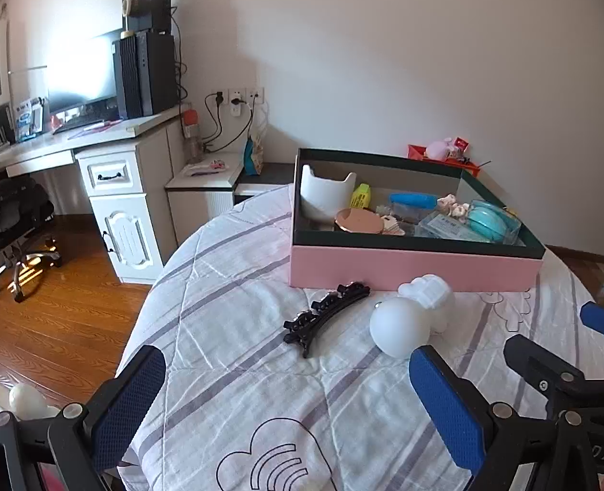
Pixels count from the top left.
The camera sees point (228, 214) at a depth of 14.3 inches.
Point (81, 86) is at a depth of 40.2 inches.
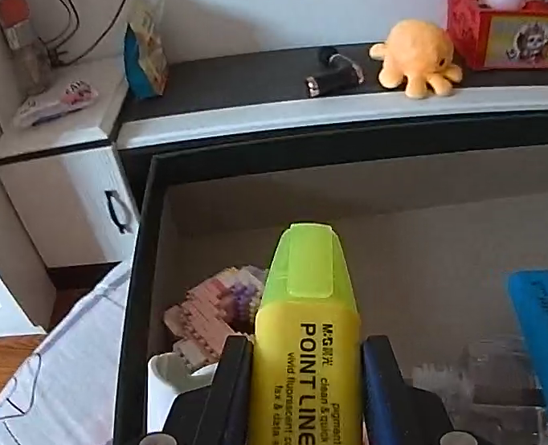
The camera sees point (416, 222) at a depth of 10.2 inches.
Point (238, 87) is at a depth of 42.5 inches.
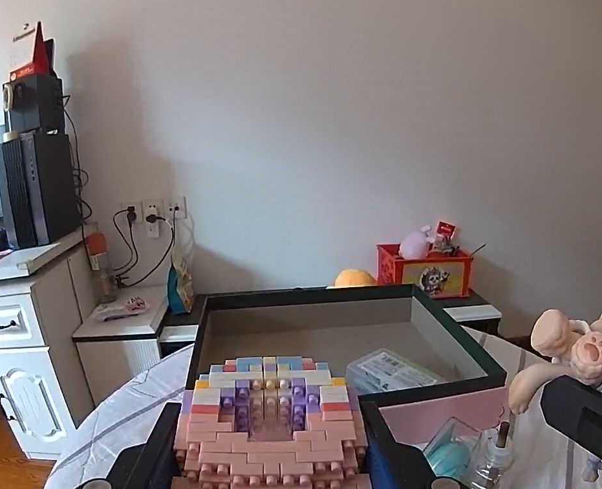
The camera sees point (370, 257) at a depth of 62.2 inches.
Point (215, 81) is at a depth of 53.9 inches.
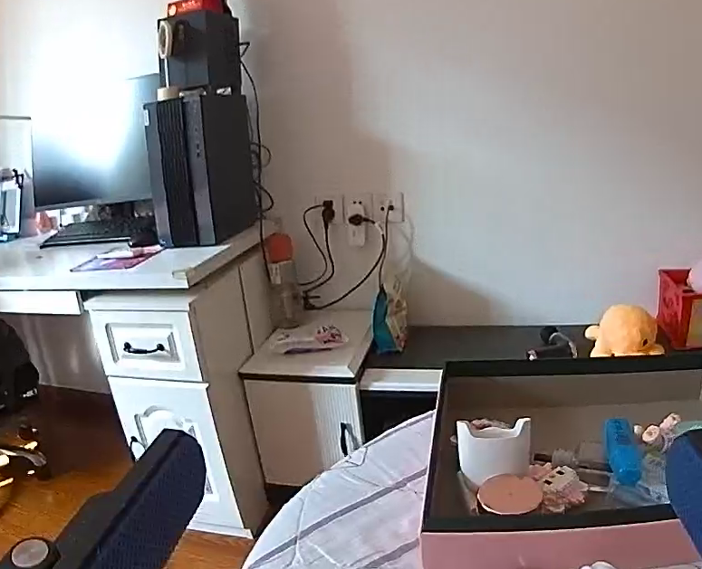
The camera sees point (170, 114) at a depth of 49.3 inches.
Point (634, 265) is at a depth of 56.0 inches.
